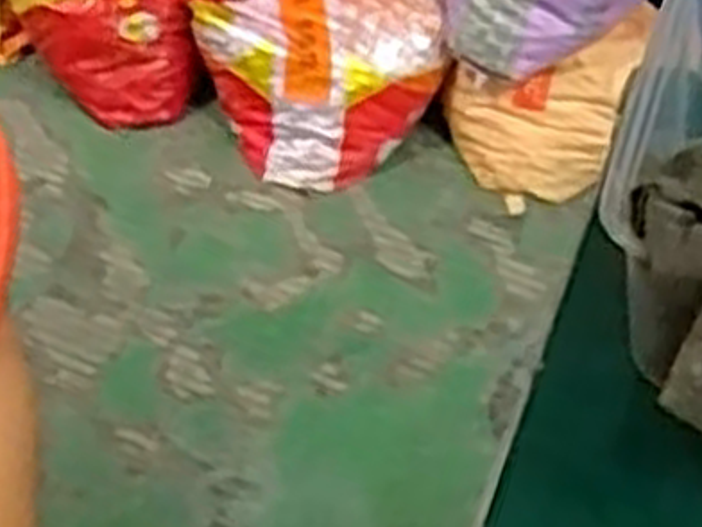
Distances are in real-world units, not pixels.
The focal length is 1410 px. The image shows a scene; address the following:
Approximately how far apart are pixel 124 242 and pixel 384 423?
426 millimetres

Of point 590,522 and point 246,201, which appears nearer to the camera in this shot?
point 590,522

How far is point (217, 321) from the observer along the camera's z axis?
58.14 inches

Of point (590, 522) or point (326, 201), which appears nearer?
point (590, 522)

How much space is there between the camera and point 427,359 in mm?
1452

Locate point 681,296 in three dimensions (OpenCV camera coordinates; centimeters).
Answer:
(8.3, 0.8, 35.7)

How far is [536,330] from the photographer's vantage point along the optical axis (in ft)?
4.789

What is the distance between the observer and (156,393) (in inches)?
54.34

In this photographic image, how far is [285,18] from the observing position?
1710 millimetres

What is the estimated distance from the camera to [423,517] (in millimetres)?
1232

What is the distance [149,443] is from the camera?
1.324 metres

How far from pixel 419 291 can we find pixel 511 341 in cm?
14.1

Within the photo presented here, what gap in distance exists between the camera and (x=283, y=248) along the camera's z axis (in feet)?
5.235

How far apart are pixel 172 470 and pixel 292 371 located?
17.0 centimetres

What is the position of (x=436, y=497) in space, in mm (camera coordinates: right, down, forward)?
(74, 205, 1242)

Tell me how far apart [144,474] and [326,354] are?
0.234 m

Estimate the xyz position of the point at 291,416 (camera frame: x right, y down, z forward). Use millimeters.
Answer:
(-58, 146, 1346)

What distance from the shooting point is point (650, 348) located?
1.227ft

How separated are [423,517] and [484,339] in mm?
288

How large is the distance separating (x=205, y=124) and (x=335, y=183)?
19.3cm
